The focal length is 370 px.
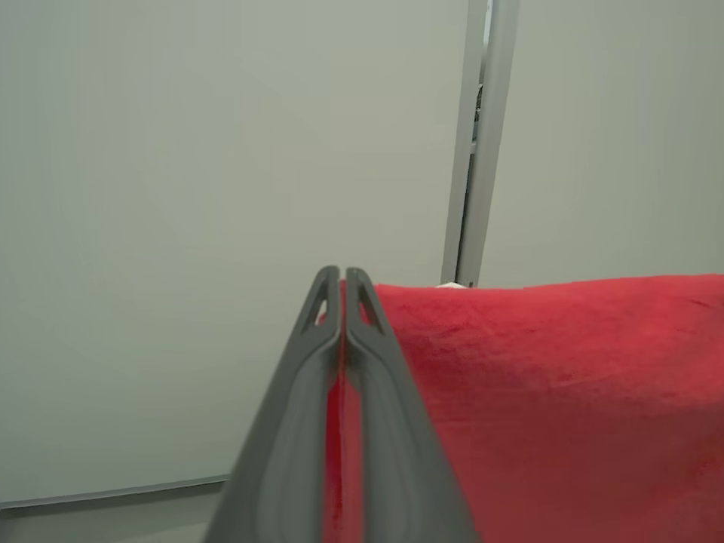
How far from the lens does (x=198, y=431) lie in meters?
0.725

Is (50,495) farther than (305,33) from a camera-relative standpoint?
Yes

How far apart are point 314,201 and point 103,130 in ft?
1.044

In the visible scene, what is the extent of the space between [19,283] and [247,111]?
451mm

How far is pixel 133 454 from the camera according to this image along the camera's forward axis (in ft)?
2.331

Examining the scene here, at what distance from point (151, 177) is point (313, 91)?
10.61 inches

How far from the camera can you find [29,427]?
628 millimetres

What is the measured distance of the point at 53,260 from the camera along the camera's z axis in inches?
20.59

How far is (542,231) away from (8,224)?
88.3cm

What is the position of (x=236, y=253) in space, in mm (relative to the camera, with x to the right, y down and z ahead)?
(-207, -29, 595)

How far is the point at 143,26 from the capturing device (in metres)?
0.438

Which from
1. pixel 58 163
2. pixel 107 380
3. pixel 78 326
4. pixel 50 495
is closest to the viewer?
pixel 58 163

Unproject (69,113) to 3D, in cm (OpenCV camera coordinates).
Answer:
(-39.7, -21.5, 45.3)

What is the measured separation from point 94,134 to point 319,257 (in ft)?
1.240

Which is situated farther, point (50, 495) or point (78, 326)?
point (50, 495)

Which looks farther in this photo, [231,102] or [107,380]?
[107,380]

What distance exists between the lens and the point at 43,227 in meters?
0.500

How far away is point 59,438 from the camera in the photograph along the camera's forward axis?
2.147 ft

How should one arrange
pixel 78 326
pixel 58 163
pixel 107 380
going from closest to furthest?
pixel 58 163 → pixel 78 326 → pixel 107 380

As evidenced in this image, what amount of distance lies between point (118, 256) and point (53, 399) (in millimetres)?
322

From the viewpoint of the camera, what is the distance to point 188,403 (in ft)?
2.268

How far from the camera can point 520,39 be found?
22.11 inches

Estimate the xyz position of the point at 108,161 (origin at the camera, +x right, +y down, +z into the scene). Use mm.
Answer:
(-363, -158, 489)
